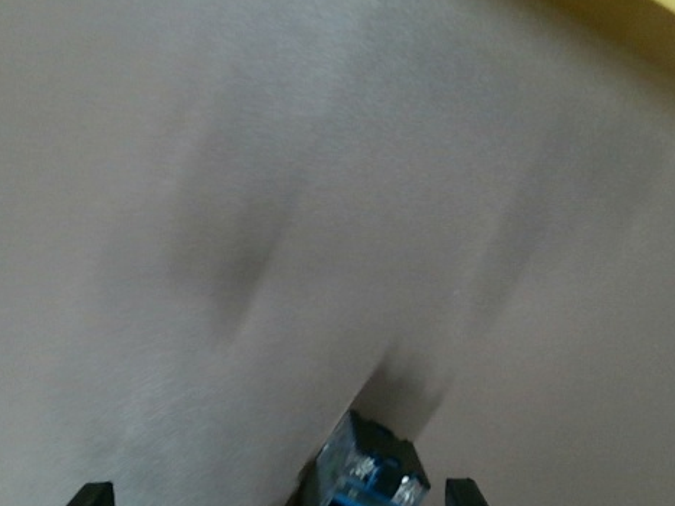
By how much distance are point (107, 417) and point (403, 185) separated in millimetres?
146

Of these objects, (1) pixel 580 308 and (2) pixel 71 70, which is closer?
(2) pixel 71 70

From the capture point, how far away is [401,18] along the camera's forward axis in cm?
19.6

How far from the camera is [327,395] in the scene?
0.218 m

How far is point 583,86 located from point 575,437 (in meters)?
0.135

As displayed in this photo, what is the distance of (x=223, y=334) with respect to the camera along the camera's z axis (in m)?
0.212

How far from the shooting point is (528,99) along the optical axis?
0.202 m

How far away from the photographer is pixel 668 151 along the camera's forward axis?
0.206m

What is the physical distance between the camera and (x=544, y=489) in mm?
228

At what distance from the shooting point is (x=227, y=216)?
20.5 cm

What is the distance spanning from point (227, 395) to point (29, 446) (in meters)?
0.084

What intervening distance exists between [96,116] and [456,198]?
0.132m

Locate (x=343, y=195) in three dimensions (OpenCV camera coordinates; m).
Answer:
(0.002, -0.020, 0.205)

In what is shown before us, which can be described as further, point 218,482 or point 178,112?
point 218,482

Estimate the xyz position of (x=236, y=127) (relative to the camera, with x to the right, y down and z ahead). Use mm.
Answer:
(-36, -44, 200)

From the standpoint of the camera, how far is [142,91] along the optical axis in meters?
0.197

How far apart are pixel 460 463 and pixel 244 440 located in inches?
3.47

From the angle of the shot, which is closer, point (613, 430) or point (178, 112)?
point (178, 112)

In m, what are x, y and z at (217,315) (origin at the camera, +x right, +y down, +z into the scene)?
(-0.046, 0.024, 0.211)

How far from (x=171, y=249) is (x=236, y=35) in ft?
0.258

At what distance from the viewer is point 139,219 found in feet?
0.668
